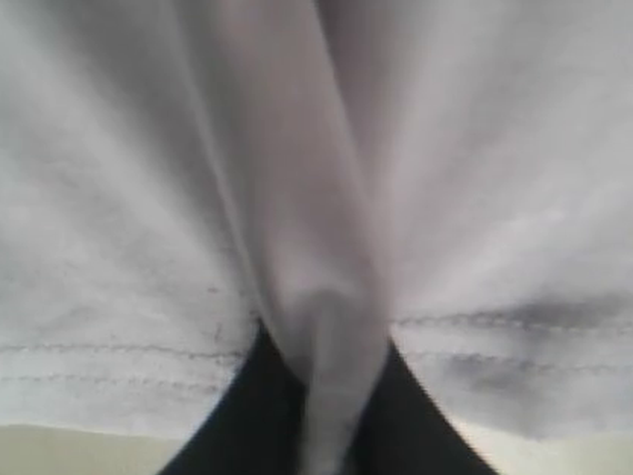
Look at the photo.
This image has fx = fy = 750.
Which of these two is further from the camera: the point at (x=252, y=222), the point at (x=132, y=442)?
the point at (x=132, y=442)
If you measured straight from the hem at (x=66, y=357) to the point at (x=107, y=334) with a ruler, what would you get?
about 0.9 centimetres
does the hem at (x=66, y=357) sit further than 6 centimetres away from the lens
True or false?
true
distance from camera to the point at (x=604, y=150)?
about 10.0 centimetres
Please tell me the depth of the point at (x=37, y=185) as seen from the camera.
about 10.7 centimetres
